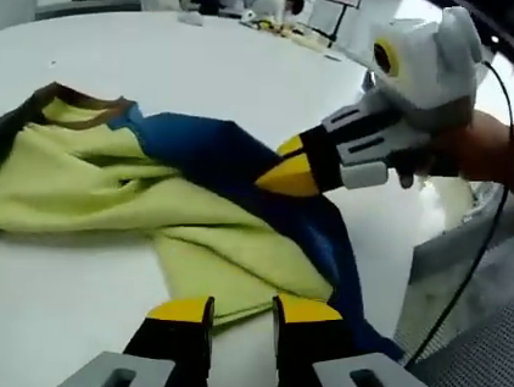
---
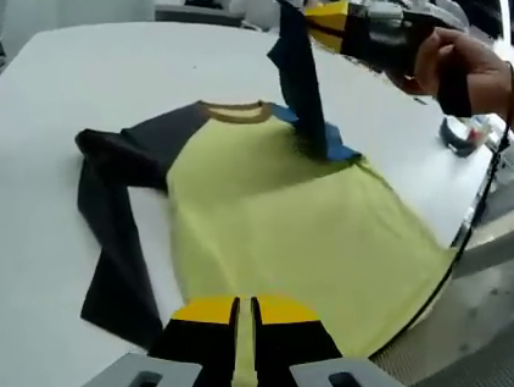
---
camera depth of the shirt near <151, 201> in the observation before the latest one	6.2 inches.
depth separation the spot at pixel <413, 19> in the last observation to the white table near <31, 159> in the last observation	2.4 inches.
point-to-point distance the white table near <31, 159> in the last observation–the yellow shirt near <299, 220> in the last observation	13.1 inches.
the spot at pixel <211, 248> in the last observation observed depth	8.7 inches.
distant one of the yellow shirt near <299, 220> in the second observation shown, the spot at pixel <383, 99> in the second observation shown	The spot at pixel <383, 99> in the second observation shown.
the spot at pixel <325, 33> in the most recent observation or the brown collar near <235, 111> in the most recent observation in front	The spot at pixel <325, 33> in the most recent observation.
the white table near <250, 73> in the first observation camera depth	19.3 inches.
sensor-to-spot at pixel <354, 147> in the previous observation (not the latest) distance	6.6 inches.
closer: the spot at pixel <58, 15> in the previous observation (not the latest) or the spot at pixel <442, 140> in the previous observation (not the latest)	The spot at pixel <442, 140> in the previous observation (not the latest).
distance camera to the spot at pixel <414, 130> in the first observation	5.9 inches.
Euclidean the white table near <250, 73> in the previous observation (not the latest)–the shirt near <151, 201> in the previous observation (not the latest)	16.5 inches.
